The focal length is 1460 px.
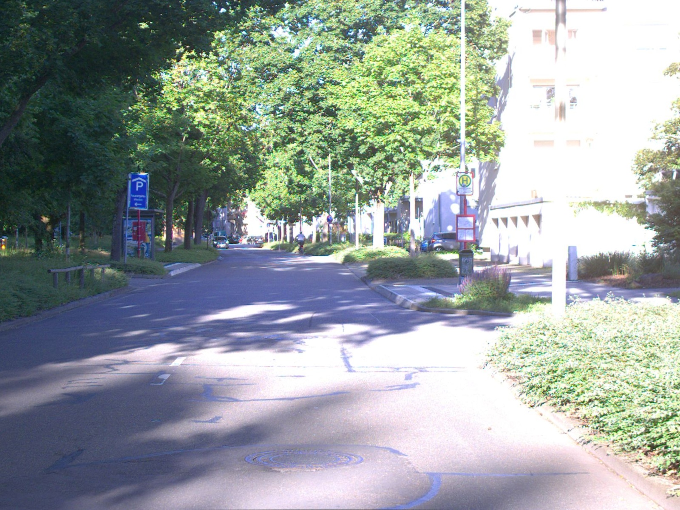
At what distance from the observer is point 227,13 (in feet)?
89.2

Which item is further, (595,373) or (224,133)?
(224,133)

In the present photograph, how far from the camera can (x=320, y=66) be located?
6597 cm

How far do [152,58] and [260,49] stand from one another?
38.7 m

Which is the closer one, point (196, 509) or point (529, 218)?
point (196, 509)

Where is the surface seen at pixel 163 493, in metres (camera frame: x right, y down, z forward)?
(-1.03, 1.38, 8.46)

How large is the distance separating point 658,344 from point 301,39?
186 ft

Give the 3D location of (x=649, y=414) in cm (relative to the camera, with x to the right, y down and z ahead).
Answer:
(201, 103, 949)

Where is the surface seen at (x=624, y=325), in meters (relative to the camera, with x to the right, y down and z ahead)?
(2.77, 0.68, 14.21)

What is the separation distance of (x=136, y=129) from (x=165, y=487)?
33.8 meters

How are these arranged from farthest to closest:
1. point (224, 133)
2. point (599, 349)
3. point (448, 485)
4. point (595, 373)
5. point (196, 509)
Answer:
1. point (224, 133)
2. point (599, 349)
3. point (595, 373)
4. point (448, 485)
5. point (196, 509)

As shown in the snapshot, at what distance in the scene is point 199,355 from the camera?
17937 millimetres

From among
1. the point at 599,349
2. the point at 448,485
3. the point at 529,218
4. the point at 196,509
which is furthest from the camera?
the point at 529,218

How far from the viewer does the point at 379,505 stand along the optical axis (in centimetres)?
811

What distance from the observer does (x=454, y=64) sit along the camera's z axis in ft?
153

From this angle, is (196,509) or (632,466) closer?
(196,509)

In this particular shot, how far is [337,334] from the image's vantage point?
21.0m

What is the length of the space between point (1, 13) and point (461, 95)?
1942 cm

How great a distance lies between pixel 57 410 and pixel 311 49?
56195 millimetres

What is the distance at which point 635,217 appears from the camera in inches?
2026

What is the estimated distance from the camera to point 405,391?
14.0 m

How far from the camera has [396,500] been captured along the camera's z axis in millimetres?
8305

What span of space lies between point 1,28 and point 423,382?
700 inches
